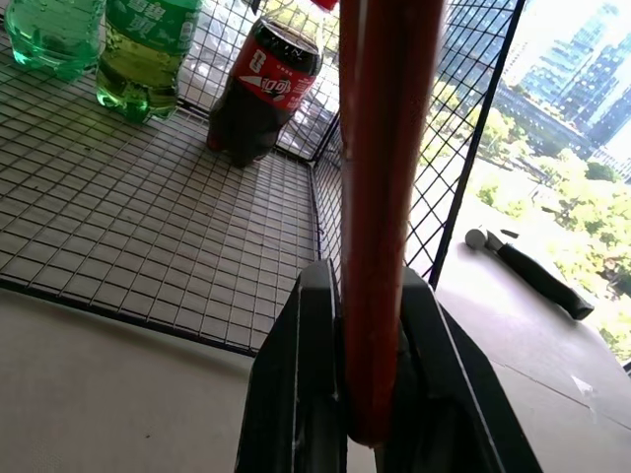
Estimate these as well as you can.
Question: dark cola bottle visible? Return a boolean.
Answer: True

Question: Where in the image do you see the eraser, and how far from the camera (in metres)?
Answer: I can't see the eraser here.

